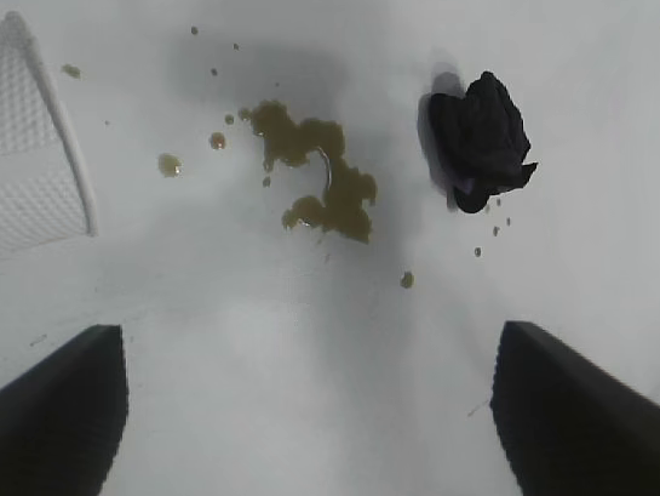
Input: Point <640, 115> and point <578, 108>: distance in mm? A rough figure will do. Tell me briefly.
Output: Roughly 114 millimetres in a straight line.
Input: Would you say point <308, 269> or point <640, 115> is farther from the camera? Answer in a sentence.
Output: Point <640, 115> lies farther out.
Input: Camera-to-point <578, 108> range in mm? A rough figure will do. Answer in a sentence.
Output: I'd estimate 554 millimetres.
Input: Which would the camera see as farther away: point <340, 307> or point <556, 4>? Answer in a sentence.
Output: I'd go with point <556, 4>.
